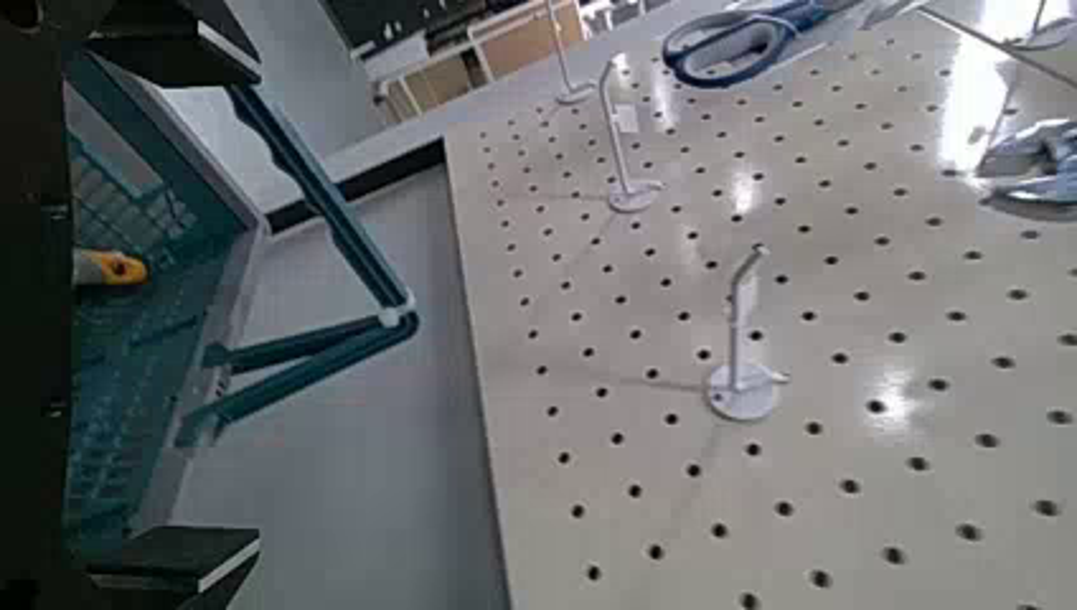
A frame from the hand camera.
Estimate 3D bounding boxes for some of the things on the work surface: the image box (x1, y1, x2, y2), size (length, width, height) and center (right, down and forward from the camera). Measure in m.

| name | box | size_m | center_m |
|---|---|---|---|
| white pegboard hook | [706, 244, 790, 422] | [0.031, 0.031, 0.118] | [0.094, 0.028, 0.255] |

